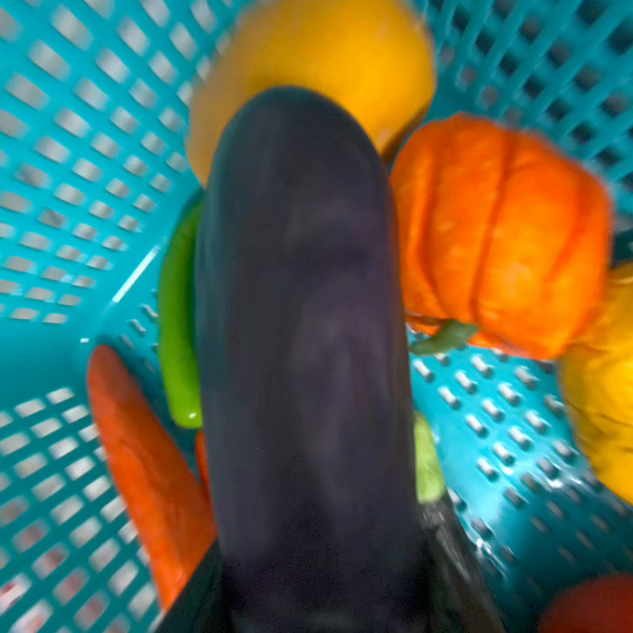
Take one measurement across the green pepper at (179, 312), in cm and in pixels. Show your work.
Physical span ~ 8.3 cm
Opposite edges: (179, 221), (180, 426)
Apparent span = sqrt((180 - 179)**2 + (426 - 221)**2) = 205 px
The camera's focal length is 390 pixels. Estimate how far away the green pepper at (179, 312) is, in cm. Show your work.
Depth = focal length * physical span / apparent span = 390 * 8.3 / 205 = 15.8 cm
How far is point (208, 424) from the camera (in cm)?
7.3
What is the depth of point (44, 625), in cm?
12.1
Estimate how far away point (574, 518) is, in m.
0.161
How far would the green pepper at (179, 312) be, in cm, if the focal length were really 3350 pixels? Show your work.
Depth = focal length * physical span / apparent span = 3350 * 8.3 / 205 = 135.6 cm
